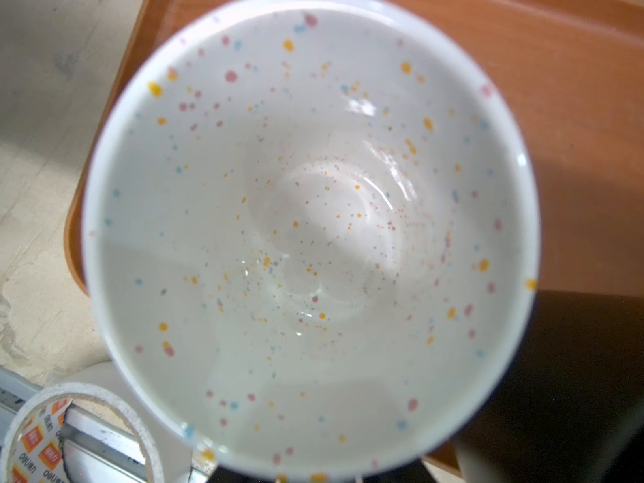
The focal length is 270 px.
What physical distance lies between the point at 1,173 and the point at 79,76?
2.97 inches

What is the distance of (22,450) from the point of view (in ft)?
0.473

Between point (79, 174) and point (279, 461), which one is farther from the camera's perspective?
point (79, 174)

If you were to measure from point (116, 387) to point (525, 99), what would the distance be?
24.8 centimetres

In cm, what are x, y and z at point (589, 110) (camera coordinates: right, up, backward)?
(13.3, 6.1, -13.6)

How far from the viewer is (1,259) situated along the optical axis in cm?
16.8

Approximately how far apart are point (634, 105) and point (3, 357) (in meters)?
0.373

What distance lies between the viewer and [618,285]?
133 millimetres

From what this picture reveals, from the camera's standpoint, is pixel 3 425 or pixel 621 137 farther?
pixel 3 425

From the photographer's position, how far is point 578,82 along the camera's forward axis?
0.447 ft

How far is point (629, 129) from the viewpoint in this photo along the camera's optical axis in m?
0.134

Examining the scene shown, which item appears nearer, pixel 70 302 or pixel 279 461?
pixel 279 461

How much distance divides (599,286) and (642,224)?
0.034 metres

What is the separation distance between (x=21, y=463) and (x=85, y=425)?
0.088 feet

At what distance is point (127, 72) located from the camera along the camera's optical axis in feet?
0.489

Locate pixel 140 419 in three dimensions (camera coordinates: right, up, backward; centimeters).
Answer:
(-8.8, -8.1, -13.4)

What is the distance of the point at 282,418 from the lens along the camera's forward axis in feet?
0.209

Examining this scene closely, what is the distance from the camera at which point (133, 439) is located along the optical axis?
6.35 inches

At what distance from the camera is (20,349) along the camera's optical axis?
16.6 cm

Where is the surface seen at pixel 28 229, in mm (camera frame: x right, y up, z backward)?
(-180, 7, -167)

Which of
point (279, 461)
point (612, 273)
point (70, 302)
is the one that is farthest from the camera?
point (70, 302)

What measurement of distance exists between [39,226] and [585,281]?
0.999 ft

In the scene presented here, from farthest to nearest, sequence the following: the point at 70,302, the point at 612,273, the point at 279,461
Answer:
the point at 70,302 → the point at 612,273 → the point at 279,461
